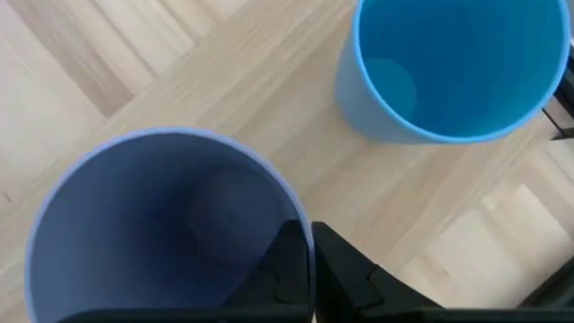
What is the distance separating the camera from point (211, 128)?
22.5 centimetres

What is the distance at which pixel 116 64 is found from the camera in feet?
0.877

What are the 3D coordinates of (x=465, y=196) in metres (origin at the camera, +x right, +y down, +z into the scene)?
(0.117, 0.023, 0.229)

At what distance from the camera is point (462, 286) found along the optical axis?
270 mm

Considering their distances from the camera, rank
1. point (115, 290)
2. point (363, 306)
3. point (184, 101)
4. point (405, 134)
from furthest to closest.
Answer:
1. point (184, 101)
2. point (405, 134)
3. point (115, 290)
4. point (363, 306)

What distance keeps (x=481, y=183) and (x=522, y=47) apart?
0.356ft

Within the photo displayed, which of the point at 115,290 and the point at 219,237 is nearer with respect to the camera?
the point at 115,290

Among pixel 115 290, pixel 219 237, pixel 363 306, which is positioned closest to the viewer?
pixel 363 306

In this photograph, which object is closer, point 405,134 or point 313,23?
point 405,134

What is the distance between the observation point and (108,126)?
8.77 inches

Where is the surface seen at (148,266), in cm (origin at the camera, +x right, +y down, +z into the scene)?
(-5.7, 4.3, 14.1)

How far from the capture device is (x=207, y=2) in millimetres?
273

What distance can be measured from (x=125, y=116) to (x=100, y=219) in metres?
0.125

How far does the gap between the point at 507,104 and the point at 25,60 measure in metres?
0.319

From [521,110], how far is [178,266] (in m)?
0.157

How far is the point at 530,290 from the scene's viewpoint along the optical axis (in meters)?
0.273

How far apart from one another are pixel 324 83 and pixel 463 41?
8.3 cm

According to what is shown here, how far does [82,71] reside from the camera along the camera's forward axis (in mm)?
266

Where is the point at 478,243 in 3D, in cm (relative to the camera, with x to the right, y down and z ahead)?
(15.1, 6.5, 27.2)

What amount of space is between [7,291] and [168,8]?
22.7 centimetres

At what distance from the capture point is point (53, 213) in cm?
9.4

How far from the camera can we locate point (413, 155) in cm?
22.9

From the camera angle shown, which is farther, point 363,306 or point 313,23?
point 313,23
